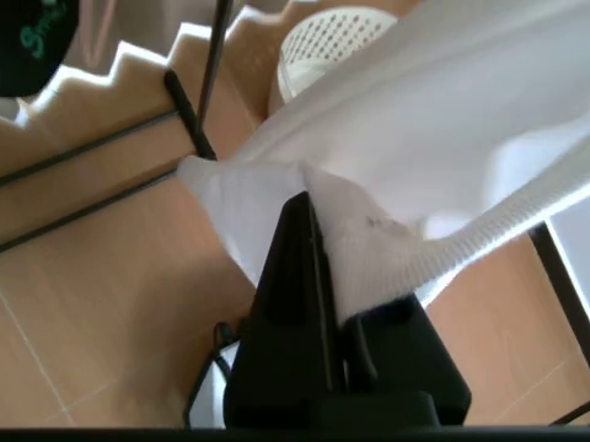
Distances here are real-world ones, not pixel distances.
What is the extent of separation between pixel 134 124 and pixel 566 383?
183.6cm

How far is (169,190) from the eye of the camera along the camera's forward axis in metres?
1.201

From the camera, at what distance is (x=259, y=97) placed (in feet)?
4.299

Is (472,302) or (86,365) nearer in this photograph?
(86,365)

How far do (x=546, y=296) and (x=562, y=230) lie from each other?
11.24 inches

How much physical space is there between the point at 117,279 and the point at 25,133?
47.4 cm

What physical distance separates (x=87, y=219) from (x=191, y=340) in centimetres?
45.8

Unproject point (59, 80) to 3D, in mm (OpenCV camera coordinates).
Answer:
(-666, -398, 1128)

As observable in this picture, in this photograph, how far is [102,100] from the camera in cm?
116.3

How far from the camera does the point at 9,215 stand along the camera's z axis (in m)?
1.071

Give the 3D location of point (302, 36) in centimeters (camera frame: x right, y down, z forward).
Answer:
(2.1, -50.3, 109.5)

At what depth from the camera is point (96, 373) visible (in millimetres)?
1110

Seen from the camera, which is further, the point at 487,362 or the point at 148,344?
the point at 487,362

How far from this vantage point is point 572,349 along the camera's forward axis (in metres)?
1.599

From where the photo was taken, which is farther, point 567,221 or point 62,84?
point 567,221

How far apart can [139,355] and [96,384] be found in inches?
5.25

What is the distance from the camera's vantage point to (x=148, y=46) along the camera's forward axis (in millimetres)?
1136

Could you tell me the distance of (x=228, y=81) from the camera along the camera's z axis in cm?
128.3

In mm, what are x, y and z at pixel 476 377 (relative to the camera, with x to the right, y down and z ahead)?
(654, 567, 1456)

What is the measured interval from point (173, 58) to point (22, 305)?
829 mm

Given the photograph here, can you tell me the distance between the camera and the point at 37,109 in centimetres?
110.7
